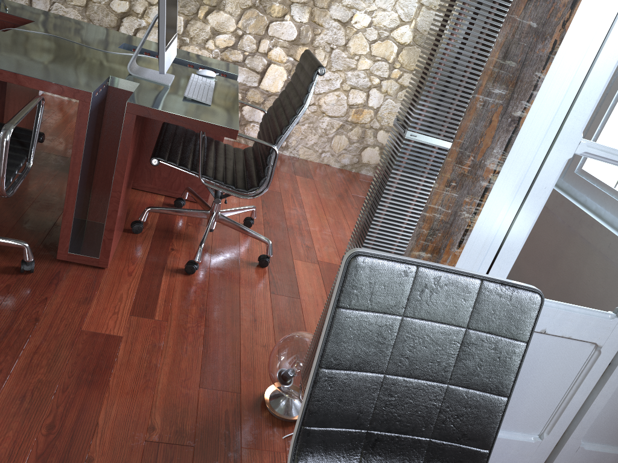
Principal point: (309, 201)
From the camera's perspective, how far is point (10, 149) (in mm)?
1939

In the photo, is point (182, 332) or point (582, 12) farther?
point (182, 332)

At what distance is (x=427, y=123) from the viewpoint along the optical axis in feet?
3.94

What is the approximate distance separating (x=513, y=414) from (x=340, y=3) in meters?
3.10

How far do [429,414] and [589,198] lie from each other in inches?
28.1

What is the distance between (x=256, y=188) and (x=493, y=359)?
1452mm

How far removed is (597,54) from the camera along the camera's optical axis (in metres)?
1.20

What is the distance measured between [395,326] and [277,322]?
1.31m

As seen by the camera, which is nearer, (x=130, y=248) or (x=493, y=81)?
(x=493, y=81)

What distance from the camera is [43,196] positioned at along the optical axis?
262cm

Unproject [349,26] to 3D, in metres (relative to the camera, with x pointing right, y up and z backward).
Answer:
(0.30, 1.31, -4.00)

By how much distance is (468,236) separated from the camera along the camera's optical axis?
1354 mm

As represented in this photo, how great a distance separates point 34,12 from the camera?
284 centimetres

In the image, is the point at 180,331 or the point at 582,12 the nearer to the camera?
the point at 582,12

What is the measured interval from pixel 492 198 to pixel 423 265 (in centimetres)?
41

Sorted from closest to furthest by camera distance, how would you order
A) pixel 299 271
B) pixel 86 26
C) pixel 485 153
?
pixel 485 153 < pixel 299 271 < pixel 86 26

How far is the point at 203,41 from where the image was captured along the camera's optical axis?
3912 millimetres

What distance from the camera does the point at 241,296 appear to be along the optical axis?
2.36 metres

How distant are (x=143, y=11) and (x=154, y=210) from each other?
1904 millimetres

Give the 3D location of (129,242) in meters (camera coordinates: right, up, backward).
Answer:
(-0.84, -0.19, -2.49)

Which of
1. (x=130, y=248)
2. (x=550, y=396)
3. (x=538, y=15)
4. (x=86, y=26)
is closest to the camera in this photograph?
(x=538, y=15)

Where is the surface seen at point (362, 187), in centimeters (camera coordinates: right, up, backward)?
(42, 11, -419)

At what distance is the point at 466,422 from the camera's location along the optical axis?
1.10 meters
